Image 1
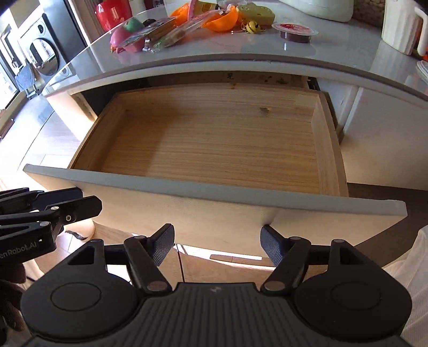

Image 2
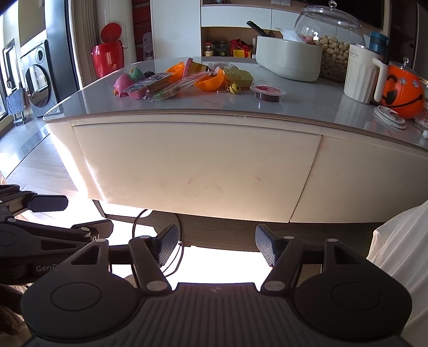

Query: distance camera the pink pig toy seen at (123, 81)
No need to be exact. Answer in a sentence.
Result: The camera is 30 cm from the pink pig toy seen at (123, 81).
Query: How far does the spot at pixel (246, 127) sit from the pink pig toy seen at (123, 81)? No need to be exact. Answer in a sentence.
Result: I get 24 cm.
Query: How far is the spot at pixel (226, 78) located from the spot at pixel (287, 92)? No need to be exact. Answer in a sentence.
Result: I get 12 cm.
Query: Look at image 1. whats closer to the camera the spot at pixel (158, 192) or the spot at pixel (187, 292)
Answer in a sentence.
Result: It looks like the spot at pixel (187, 292) is nearer.
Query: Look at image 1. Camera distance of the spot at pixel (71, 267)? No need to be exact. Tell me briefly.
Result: About 5 cm from the camera.
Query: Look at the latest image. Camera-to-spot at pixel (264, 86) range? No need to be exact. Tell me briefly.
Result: About 30 cm.
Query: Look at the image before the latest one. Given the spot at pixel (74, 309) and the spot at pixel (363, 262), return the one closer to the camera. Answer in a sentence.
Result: The spot at pixel (74, 309) is closer to the camera.
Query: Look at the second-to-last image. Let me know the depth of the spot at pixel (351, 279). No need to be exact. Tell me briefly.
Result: Approximately 5 cm.
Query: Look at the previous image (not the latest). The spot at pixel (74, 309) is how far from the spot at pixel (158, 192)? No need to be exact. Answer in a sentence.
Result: They're about 11 cm apart.
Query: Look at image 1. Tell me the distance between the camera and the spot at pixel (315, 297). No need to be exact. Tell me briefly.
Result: Estimated at 5 cm.
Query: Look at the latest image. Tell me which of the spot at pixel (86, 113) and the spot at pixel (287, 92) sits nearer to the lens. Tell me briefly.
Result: Should be the spot at pixel (86, 113).
